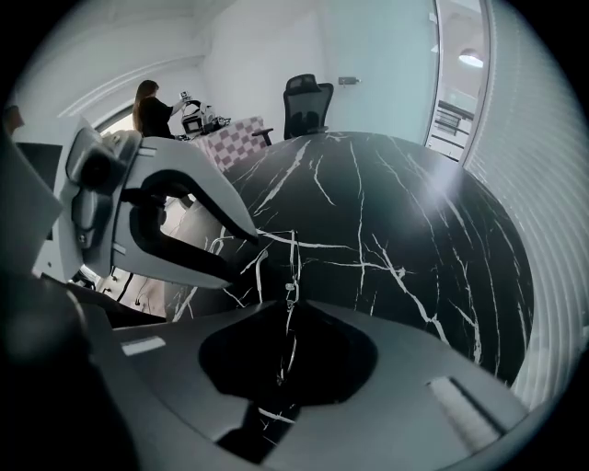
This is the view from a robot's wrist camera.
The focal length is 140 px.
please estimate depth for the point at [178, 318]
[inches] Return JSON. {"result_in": 5.1}
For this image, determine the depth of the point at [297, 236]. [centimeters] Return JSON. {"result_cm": 18.5}
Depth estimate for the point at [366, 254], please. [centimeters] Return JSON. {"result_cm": 15.1}
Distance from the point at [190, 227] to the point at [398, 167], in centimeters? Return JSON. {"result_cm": 47.5}
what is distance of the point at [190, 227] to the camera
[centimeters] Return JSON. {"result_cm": 24.2}
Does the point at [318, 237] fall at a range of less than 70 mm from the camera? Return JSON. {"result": false}
